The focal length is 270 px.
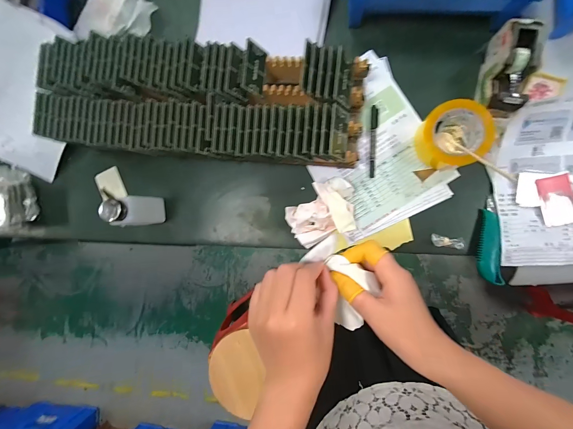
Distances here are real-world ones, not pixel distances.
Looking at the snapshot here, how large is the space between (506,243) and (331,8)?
0.543 meters

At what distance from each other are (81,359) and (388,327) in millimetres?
1879

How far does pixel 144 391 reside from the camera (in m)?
1.380

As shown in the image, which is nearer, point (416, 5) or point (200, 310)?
point (416, 5)

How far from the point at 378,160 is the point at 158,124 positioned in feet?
1.337

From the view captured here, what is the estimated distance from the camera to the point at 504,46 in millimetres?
425

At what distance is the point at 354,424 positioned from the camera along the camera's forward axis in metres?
0.359

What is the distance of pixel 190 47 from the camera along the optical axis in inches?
17.98

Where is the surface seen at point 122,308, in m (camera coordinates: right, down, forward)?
(-0.888, 0.512, 1.441)

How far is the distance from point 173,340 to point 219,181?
116.5cm

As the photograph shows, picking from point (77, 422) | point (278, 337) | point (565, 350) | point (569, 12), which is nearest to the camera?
point (278, 337)

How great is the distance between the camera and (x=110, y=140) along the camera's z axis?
1.554 feet

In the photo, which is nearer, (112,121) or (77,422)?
(112,121)

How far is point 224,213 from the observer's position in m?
0.580

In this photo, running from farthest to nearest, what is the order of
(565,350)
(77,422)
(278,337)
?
(77,422) > (565,350) > (278,337)

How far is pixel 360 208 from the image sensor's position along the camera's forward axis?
1.712 ft

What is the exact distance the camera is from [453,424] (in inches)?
12.54

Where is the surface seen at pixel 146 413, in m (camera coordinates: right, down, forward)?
(-0.707, 1.010, 1.346)

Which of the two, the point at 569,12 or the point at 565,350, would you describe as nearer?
the point at 569,12

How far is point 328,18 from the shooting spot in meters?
0.516

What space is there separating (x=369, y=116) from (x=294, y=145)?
0.185 meters

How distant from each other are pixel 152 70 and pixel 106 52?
9.5cm

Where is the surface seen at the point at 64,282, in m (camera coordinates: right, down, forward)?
(-1.248, 0.381, 1.494)
